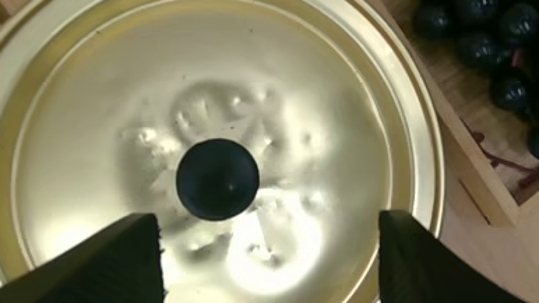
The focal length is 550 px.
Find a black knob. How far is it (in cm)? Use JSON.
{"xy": [218, 178], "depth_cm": 17.6}
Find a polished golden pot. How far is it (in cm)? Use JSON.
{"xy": [166, 48], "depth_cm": 19.2}
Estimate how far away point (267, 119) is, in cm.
19.4
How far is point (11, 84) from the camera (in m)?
0.174
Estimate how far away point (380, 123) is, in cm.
20.9
